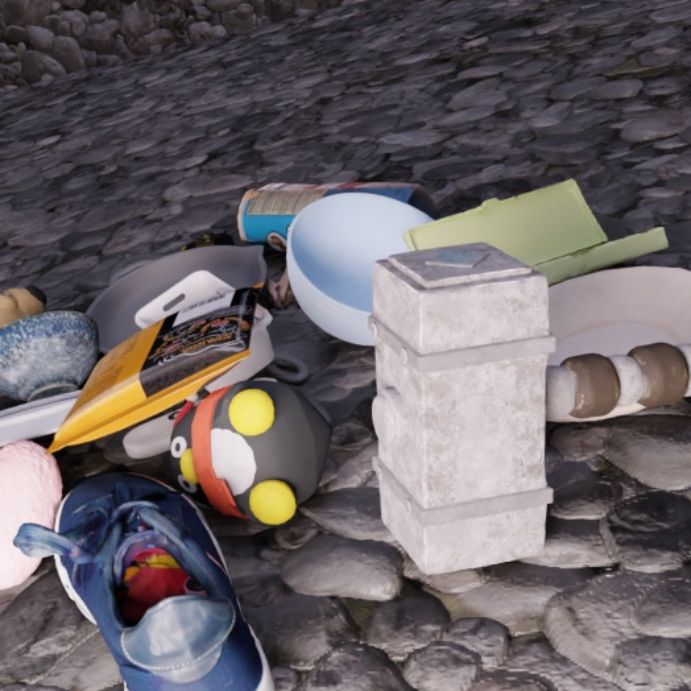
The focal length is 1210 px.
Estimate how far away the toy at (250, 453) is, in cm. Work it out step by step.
Edges: (169, 445), (329, 445)
True size across the line of sight ≈ 11.0 cm
Size in the image = 329 - 169 = 160 px
Depth = focal length × true size / size in the image = 1210 × 11.0 / 160 = 83.2 cm
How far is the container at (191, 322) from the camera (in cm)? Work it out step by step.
Edges: (133, 318), (270, 318)
True size across the line of sight ≈ 11.9 cm
Size in the image = 270 - 133 = 137 px
Depth = focal length × true size / size in the image = 1210 × 11.9 / 137 = 105.1 cm
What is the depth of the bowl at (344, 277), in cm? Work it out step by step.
Edges: (391, 198), (327, 334)
True size across the line of sight ≈ 12.9 cm
Size in the image = √((391 - 327)² + (334 - 198)²) = 150 px
Depth = focal length × true size / size in the image = 1210 × 12.9 / 150 = 104.1 cm
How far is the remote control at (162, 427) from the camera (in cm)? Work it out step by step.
Edges: (106, 449), (225, 389)
True size across the line of sight ≈ 10.9 cm
Size in the image = √((225 - 106)² + (449 - 389)²) = 133 px
Depth = focal length × true size / size in the image = 1210 × 10.9 / 133 = 99.2 cm
